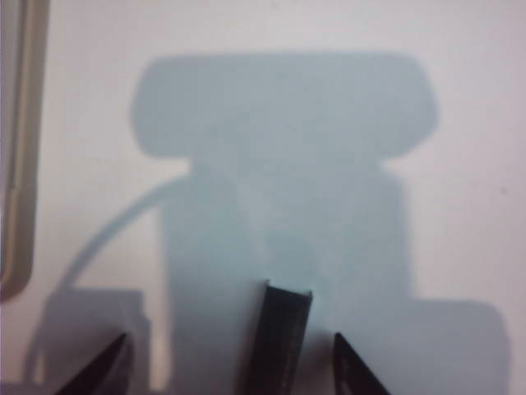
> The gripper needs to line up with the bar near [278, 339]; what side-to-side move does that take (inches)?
My estimate is 0.5 inches to the right.
